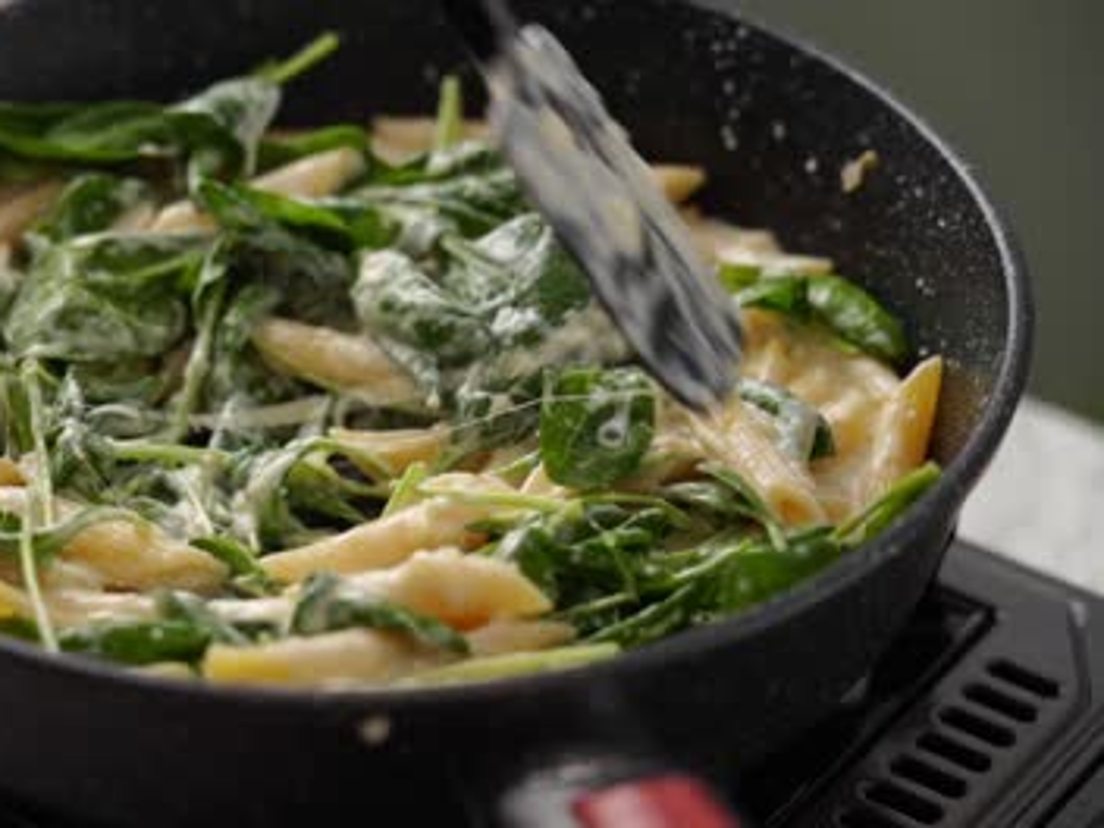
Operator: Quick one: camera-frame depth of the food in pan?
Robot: 0.706m
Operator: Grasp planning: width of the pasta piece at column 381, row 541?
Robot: 0.009m
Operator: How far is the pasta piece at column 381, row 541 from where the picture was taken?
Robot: 0.640m
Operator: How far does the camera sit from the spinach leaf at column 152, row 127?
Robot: 0.778m
